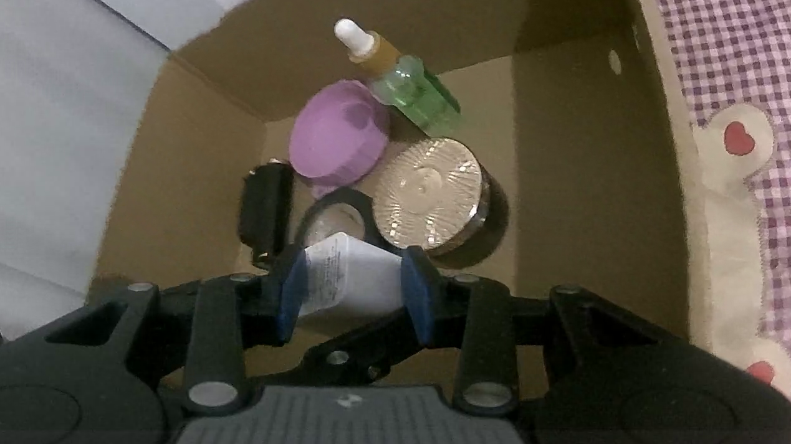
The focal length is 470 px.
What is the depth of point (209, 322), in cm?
7.8
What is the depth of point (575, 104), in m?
0.25
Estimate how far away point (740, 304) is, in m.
0.15
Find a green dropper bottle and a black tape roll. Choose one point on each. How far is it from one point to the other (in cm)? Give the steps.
Green dropper bottle: at (397, 78), depth ≈ 26.1 cm
Black tape roll: at (345, 210), depth ≈ 30.1 cm
Difference in the image plane ≈ 8.5 cm
Depth difference = 30.1 - 26.1 = 4.0 cm
Straight-line distance = sqrt(difference in the image plane^2 + depth difference^2) = sqrt(8.5^2 + 4.0^2) = 9.4 cm
